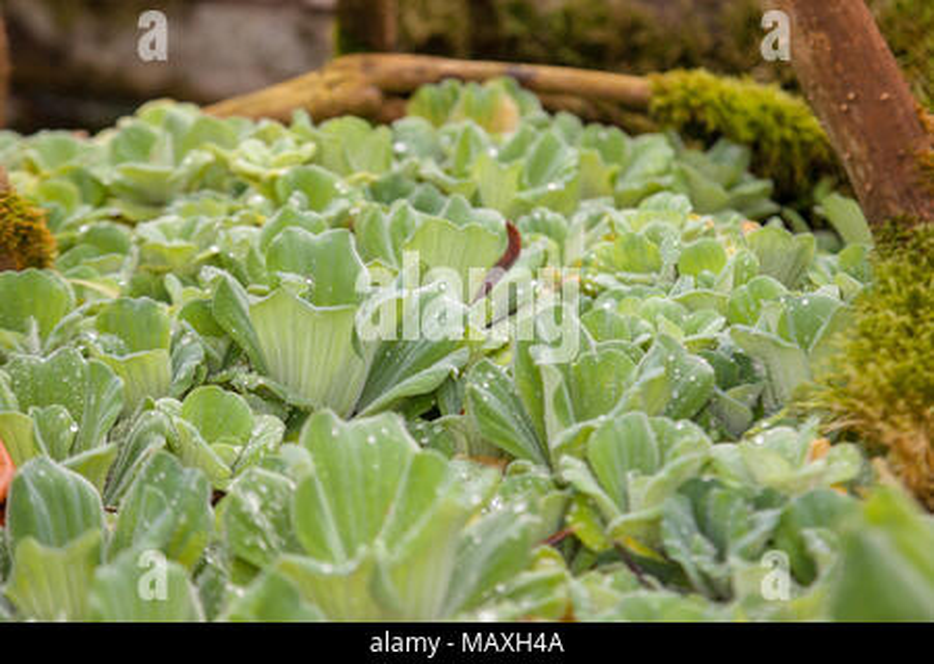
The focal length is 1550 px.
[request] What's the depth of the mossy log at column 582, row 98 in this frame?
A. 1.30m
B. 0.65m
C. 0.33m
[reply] A
